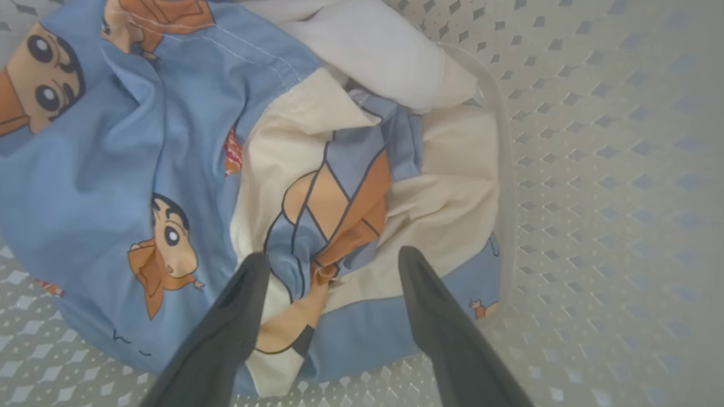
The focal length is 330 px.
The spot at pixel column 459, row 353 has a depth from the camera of 2.8 inches.
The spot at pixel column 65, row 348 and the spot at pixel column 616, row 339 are 9.1 inches apart.
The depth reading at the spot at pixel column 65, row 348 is 5.4 inches.
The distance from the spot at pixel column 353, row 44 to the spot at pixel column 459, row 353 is 4.2 inches.
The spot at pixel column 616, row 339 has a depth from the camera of 5.1 inches.
